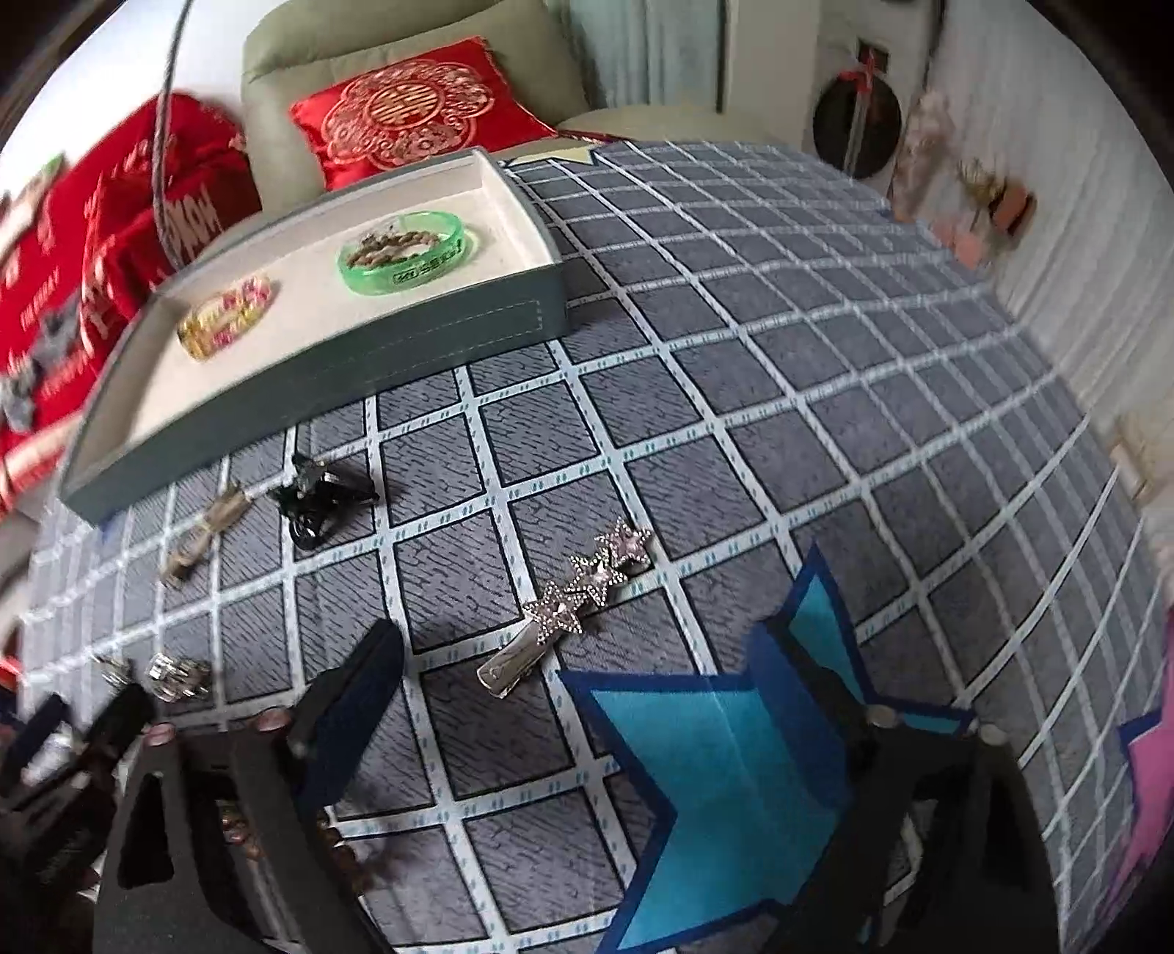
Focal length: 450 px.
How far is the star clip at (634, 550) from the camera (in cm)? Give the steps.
Actual size ≈ 1.5 cm
Opposite edges: (614, 526), (648, 566)
Size in pixels = √((648 - 614)² + (566 - 526)²) = 52 px
Depth = focal length × actual size / size in pixels = 450 × 1.5 / 52 = 13.0 cm
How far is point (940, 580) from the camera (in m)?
0.12
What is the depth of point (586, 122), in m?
0.64
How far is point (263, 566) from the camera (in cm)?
13.3
